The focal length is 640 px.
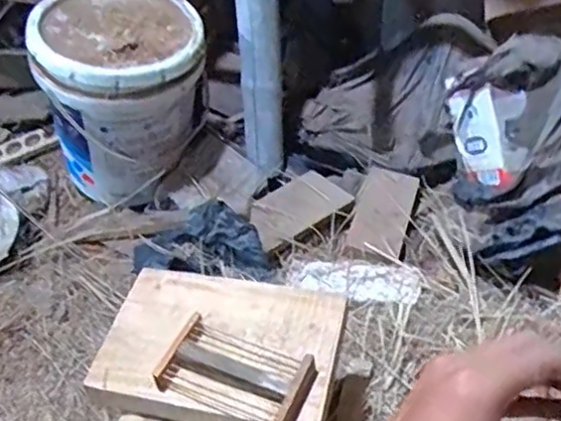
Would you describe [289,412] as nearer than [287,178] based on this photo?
Yes

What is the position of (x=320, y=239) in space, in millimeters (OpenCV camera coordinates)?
(70, 52, 1141)

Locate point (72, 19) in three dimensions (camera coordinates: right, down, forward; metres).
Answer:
(-0.367, -0.337, 1.114)

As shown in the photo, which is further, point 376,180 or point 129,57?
point 376,180

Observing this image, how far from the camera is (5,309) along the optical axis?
1.026 m

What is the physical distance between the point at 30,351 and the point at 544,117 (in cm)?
96.5

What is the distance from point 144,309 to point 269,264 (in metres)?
0.327

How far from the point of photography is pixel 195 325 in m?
0.782

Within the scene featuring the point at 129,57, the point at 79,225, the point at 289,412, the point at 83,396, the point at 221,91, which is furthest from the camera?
the point at 221,91

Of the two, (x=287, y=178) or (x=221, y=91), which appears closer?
(x=287, y=178)

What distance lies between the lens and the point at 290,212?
1.165m

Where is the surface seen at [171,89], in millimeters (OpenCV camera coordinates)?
(-187, -205, 1081)

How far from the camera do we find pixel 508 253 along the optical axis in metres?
0.990

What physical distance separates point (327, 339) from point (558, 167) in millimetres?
622

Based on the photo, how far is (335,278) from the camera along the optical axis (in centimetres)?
108.9

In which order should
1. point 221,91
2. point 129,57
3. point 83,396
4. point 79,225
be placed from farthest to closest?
1. point 221,91
2. point 79,225
3. point 129,57
4. point 83,396

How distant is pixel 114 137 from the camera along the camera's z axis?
1.116 metres

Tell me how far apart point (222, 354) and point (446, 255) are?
1.801 ft

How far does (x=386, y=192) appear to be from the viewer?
4.023 ft

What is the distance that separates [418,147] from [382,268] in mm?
296

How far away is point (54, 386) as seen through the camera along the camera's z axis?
94.7cm

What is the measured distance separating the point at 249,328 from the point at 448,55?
0.761 m

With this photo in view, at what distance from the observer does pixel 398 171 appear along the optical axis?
1.263 metres
